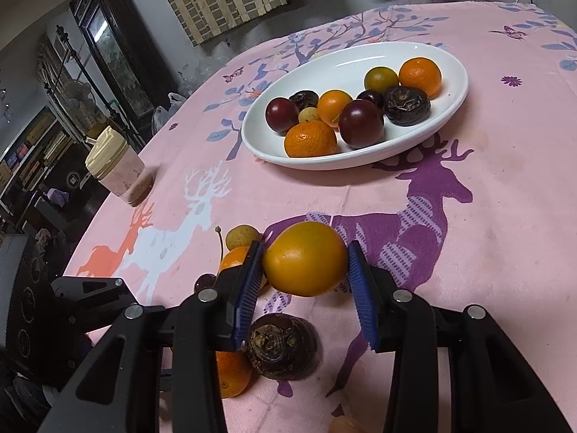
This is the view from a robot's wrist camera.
**If you stood facing the lens, would the cream lid be on your right compared to the yellow-orange fruit at (305, 259)?**
Yes

**If the white oval plate at (445, 116) were slid sideways to the farther side edge of the photo, which edge would it reach, left or right?**
Left

**Which appears later when sweeping across the photo from right to left, the yellow-orange fruit at (305, 259) or the cream lid?**
The cream lid

**If a waterline drawn on the image rose steadily from its bottom edge, which of the yellow-orange fruit at (305, 259) or the cream lid would it reach last?**
The cream lid

**If the yellow-orange fruit at (305, 259) and the cream lid were slid sideways until both sat on one line of sight from the camera, which would be hidden behind the other, the yellow-orange fruit at (305, 259) or the cream lid?**
The cream lid

